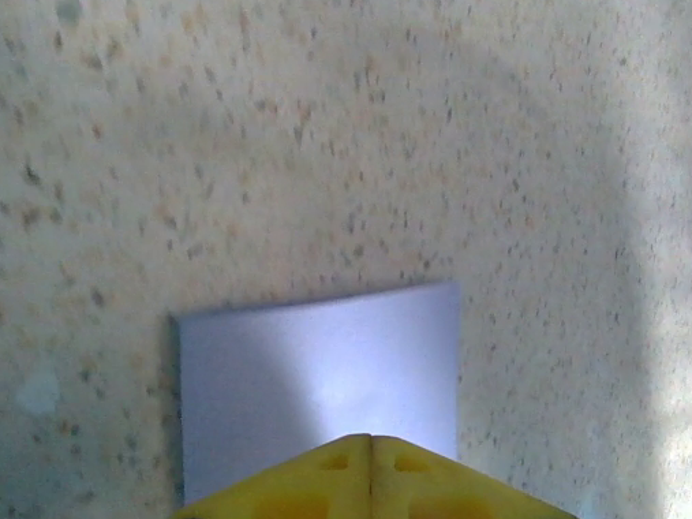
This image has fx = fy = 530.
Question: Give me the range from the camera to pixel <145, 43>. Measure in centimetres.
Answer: It's roughly 11.0 cm from the lens.

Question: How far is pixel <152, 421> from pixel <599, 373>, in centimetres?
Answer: Around 21.8 cm, point to point.

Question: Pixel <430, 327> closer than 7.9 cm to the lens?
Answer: No

